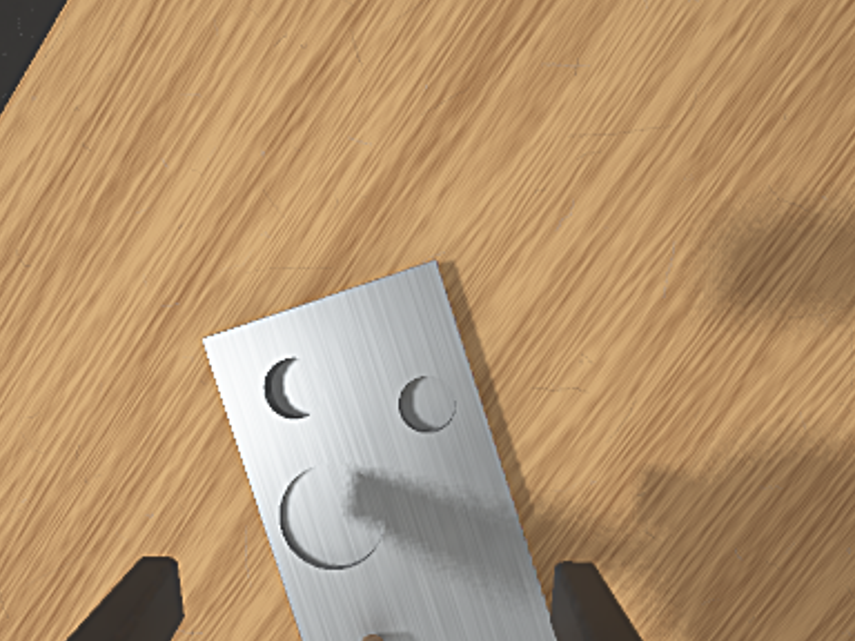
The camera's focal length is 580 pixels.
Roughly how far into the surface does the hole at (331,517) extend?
0.4 cm
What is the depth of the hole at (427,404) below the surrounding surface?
0.8 cm
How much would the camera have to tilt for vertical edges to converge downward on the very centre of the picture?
3°
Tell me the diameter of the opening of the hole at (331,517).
3.5 cm
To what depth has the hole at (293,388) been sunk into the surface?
0.9 cm
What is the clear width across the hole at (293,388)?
2.0 cm
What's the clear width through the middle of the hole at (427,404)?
1.8 cm
